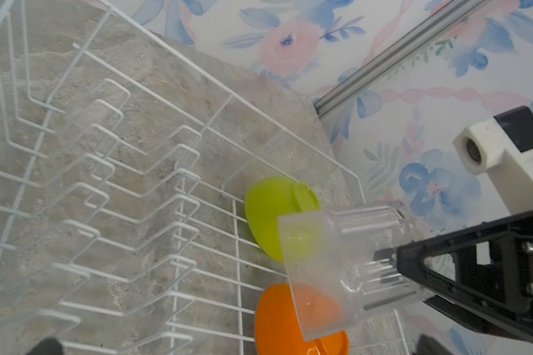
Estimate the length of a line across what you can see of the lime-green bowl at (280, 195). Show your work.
Real span ≈ 8.4 cm
Edge pixels: (255, 239), (297, 181)
Span in the image = √((297 - 255)² + (239 - 181)²) = 72 px
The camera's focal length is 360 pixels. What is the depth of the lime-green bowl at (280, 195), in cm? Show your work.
Depth = focal length · real span / span in the image = 360 · 8.4 / 72 = 42.0 cm
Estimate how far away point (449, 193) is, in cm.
70.4
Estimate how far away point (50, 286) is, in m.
0.280
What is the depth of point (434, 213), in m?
0.719
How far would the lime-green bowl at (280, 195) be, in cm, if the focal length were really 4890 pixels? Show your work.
Depth = focal length · real span / span in the image = 4890 · 8.4 / 72 = 570.5 cm
